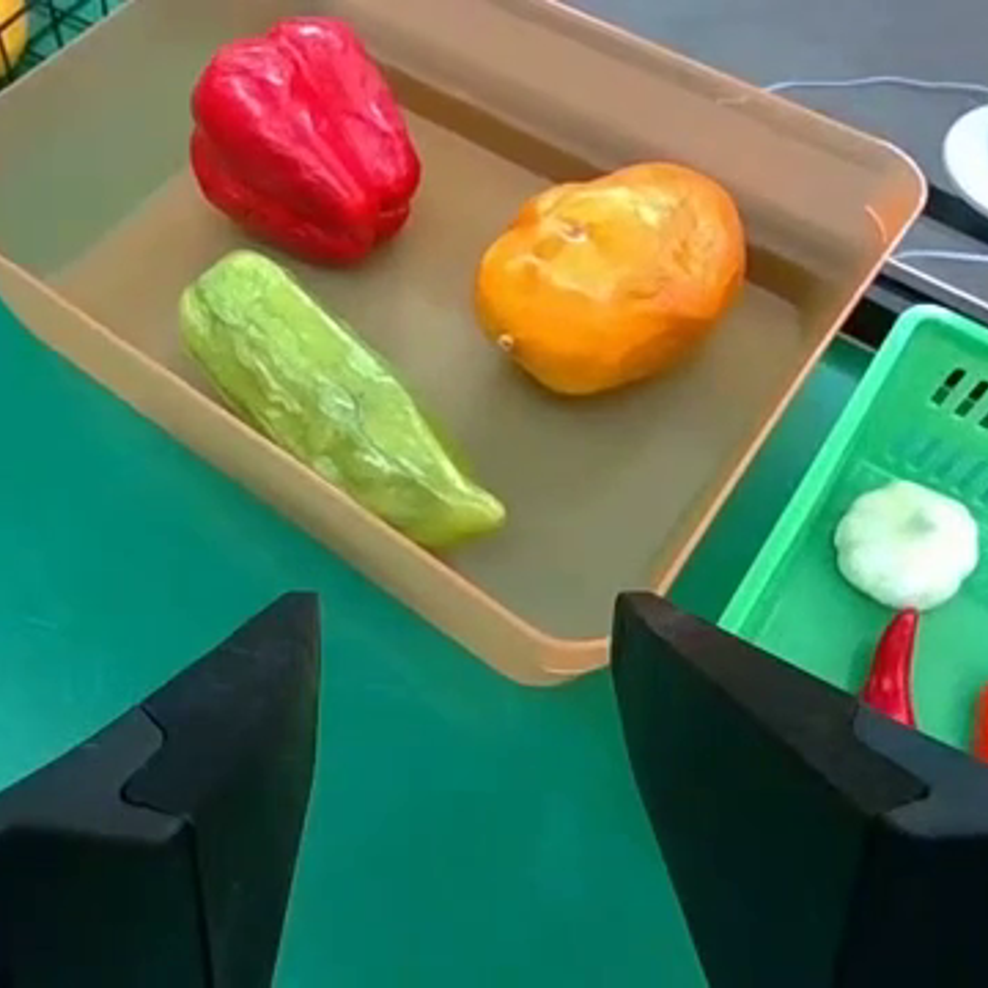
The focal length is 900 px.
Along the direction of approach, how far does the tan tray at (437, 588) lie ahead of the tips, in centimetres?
In the gripper's forward direction, the gap from the tips to the tan tray at (437, 588) measures 10.1 centimetres.
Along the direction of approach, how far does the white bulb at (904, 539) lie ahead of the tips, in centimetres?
In the gripper's forward direction, the gap from the tips to the white bulb at (904, 539) measures 12.7 centimetres.
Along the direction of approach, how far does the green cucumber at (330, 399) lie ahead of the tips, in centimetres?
In the gripper's forward direction, the gap from the tips to the green cucumber at (330, 399) measures 14.5 centimetres.
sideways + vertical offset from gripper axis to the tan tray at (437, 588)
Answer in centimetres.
The alignment correction needed for the tan tray at (437, 588) in the gripper frame is 0.2 centimetres to the left and 4.4 centimetres down.
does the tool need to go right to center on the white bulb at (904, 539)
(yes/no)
Yes
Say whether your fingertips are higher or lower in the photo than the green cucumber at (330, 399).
In the photo, the fingertips appear lower than the green cucumber at (330, 399).
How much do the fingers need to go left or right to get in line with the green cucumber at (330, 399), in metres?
The side offset from the fingertips to the green cucumber at (330, 399) works out to 0.031 metres to the left.
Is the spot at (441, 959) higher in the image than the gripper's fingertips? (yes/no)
No.
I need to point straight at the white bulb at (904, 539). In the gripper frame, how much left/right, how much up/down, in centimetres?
The in-plane displacement from the gripper axis to the white bulb at (904, 539) amounts to 12.6 centimetres to the right and 4.3 centimetres down.
